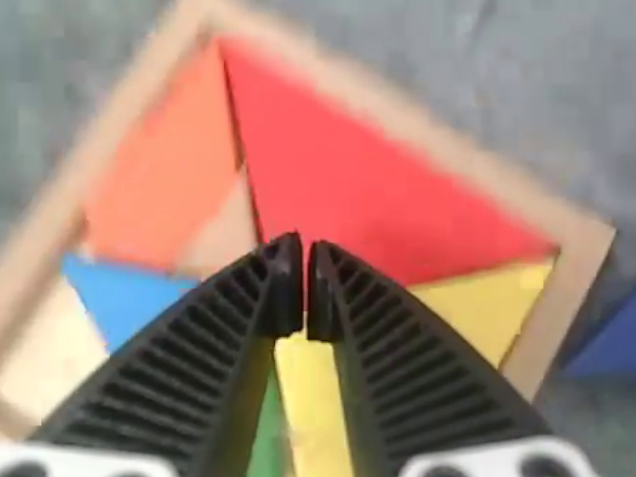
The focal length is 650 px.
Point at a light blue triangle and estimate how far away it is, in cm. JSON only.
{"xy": [124, 297], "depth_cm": 14.4}
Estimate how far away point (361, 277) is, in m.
0.113
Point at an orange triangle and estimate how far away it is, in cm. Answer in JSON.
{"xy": [171, 176], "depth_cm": 15.5}
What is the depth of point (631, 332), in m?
0.151
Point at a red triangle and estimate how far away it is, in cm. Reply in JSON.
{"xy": [330, 179], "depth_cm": 15.5}
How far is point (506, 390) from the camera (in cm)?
8.7
